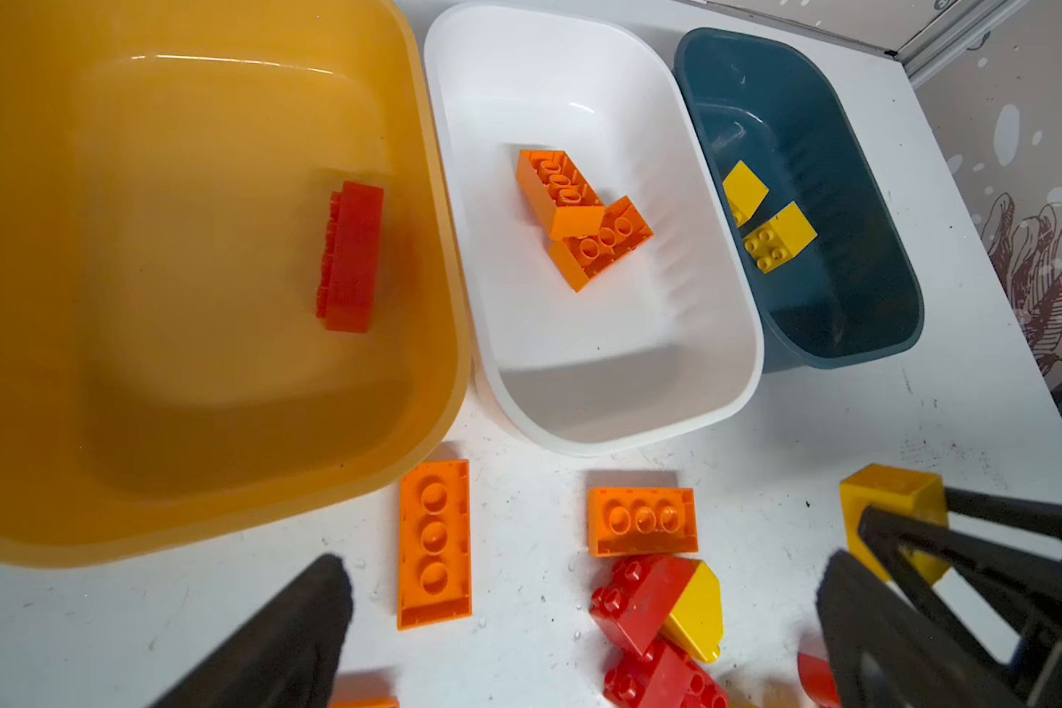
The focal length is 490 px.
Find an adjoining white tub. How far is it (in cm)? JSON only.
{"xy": [610, 367], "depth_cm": 30.3}
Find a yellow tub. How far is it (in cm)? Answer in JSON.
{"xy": [132, 403], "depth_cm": 20.6}
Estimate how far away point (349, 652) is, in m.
0.210
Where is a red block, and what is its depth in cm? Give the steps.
Location: (355, 207)
Endpoints: (340, 331), (359, 184)
Size in the image = √((359 − 340)² + (331 − 184)²) = 148 px
Real size ≈ 6.9 cm
Distance from the camera = focal length × real size ÷ size in the image = 490 × 6.9 ÷ 148 = 22.8 cm
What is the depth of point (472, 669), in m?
0.225
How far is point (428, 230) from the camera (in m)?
0.233
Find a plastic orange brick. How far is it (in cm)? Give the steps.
Location: (436, 578)
Endpoints: (400, 545), (469, 545)
Size in the image = 469 − 400 = 69 px
Real size ≈ 3.1 cm
Distance from the camera = focal length × real size ÷ size in the image = 490 × 3.1 ÷ 69 = 22.0 cm
